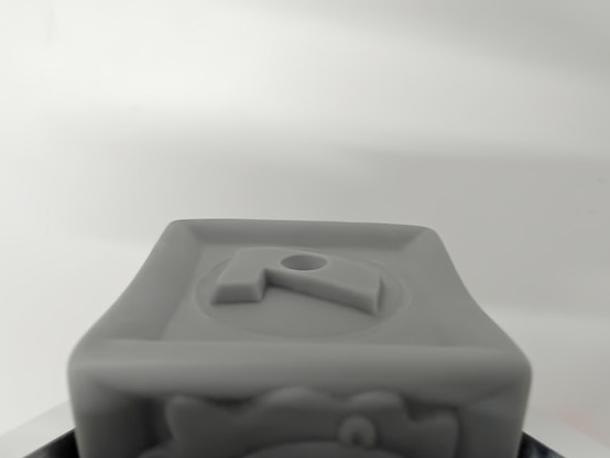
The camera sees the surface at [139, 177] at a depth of 18.8 centimeters.
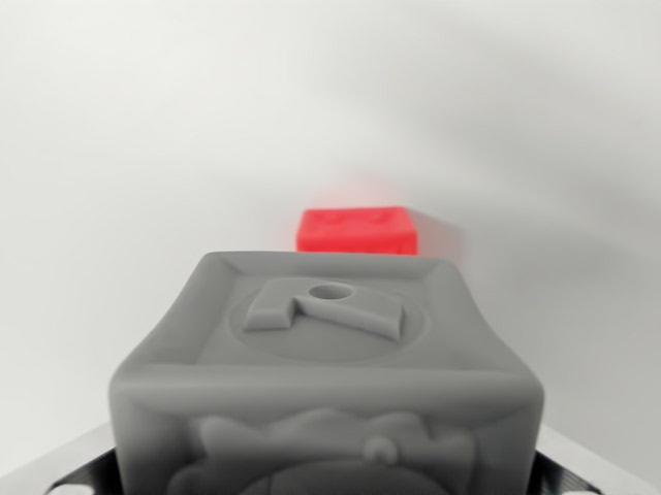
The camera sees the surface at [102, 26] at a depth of 25.3 centimeters.
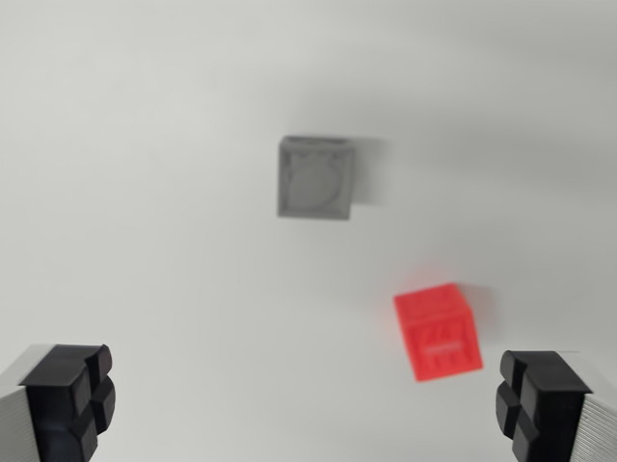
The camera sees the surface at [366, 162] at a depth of 39.6 centimeters.
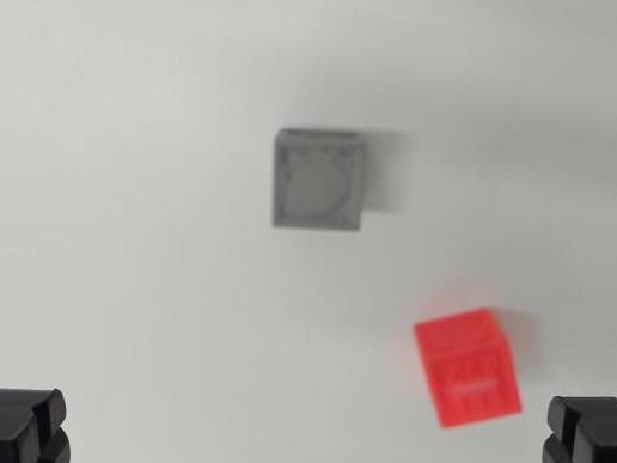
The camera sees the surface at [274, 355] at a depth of 44.3 centimeters.
